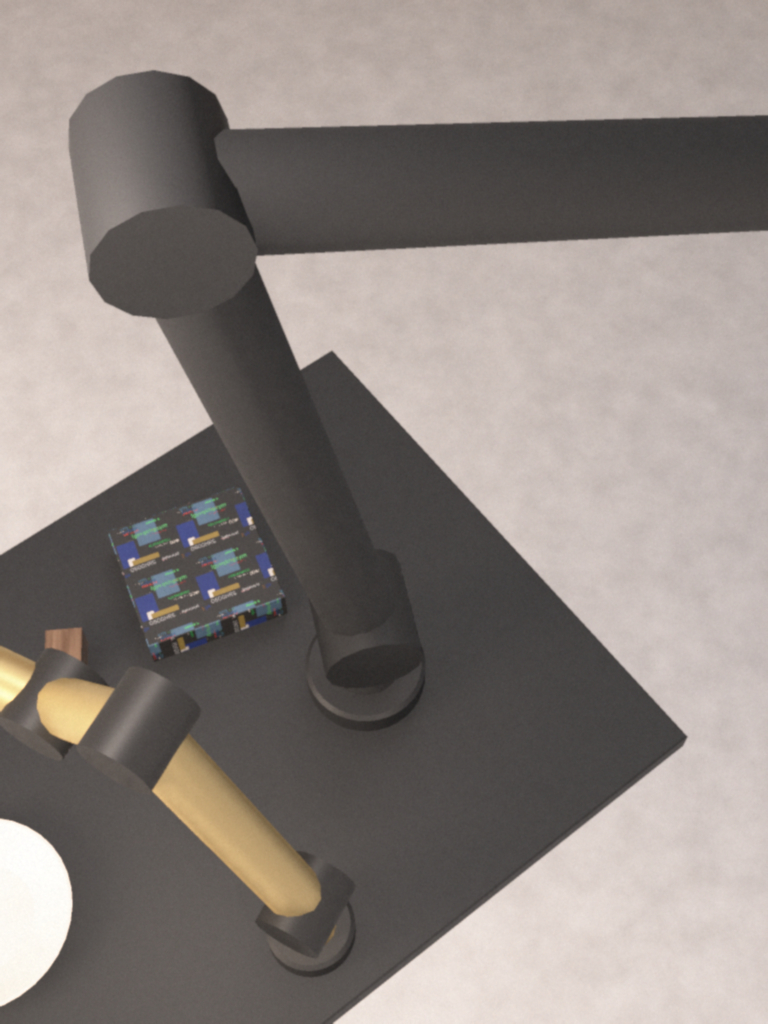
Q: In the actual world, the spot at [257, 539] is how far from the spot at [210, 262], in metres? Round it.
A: 0.7 m
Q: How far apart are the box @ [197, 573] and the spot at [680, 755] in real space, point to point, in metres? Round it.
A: 1.1 m
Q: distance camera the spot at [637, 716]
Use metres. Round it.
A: 1.4 m
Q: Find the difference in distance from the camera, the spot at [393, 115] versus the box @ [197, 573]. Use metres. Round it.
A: 1.5 m
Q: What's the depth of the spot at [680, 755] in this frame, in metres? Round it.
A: 2.2 m
